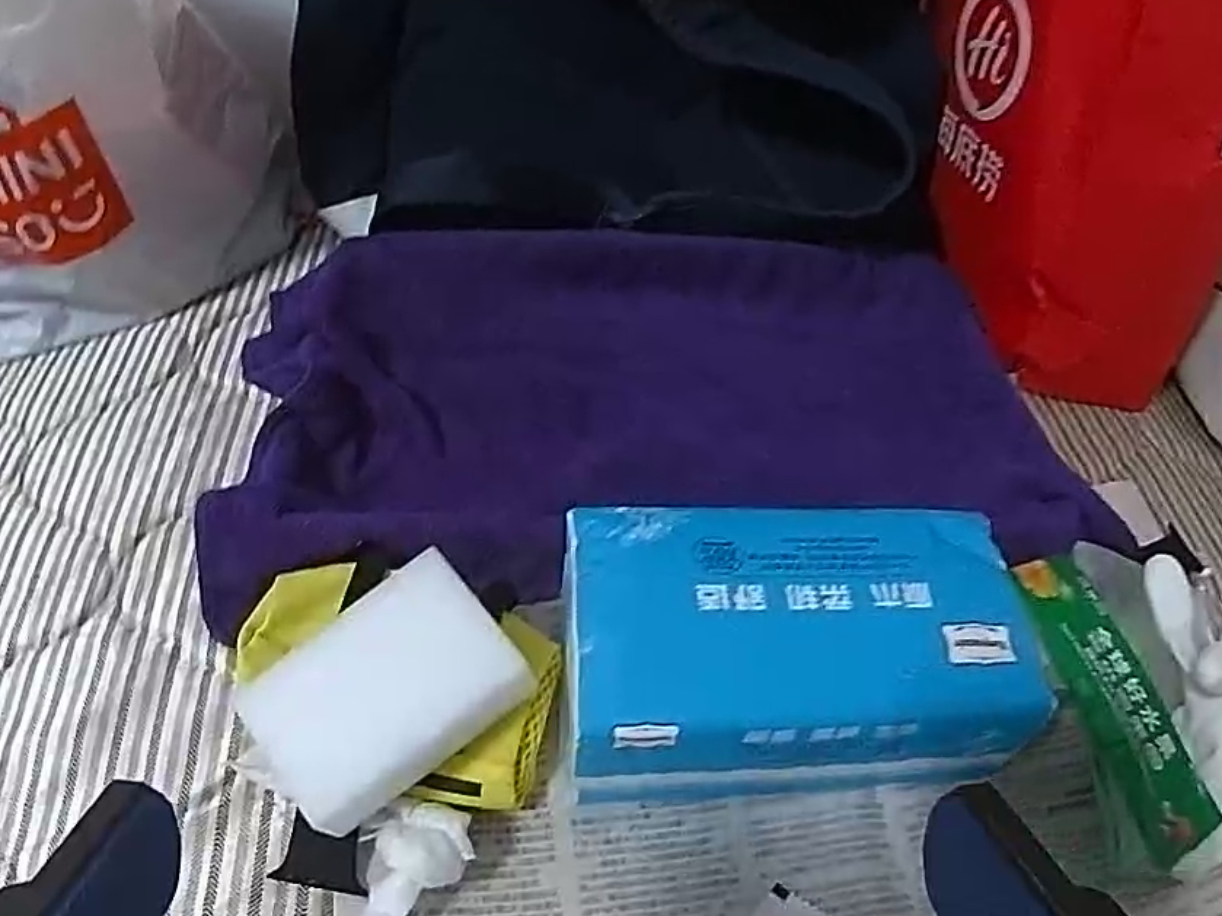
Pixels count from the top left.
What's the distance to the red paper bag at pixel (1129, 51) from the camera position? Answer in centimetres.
The camera is 29.3 cm from the red paper bag at pixel (1129, 51).
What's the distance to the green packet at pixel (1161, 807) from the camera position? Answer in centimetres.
The camera is 24.5 cm from the green packet at pixel (1161, 807).
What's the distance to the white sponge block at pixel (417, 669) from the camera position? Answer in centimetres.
The camera is 25.5 cm from the white sponge block at pixel (417, 669).
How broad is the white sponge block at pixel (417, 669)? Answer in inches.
Roughly 2.0 in.
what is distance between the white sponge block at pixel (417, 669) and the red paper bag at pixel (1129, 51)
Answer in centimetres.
About 39.1 cm.
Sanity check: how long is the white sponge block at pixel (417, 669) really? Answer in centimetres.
Approximately 7.9 cm.
